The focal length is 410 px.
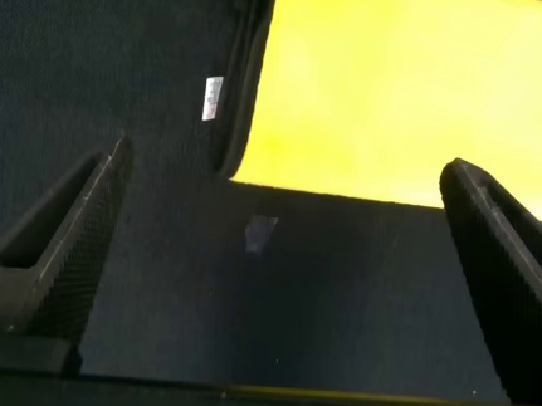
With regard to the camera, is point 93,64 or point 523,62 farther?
point 523,62

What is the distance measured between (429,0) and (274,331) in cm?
23.5

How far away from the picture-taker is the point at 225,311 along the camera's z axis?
0.899 feet

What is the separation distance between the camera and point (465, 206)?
0.118 meters

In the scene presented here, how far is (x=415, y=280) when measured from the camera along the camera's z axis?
31.5cm

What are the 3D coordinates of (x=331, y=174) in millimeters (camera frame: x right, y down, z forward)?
(38, -19, 264)

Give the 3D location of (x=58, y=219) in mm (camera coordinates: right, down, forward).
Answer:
(-51, 4, 94)

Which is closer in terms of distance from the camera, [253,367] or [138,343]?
[138,343]

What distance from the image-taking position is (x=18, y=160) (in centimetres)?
21.4

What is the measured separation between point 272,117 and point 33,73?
133 mm

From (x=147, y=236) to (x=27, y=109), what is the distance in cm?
9.8

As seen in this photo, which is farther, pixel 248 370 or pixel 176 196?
pixel 248 370

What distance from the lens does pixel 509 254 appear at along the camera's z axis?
0.098 metres

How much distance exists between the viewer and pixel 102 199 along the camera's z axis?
0.108 m

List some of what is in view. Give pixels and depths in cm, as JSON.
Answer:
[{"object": "yellow towel", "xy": [438, 91], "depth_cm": 26.8}]

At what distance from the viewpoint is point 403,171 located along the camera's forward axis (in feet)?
0.907

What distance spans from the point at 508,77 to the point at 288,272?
196 mm

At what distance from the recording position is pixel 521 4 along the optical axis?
0.868 ft
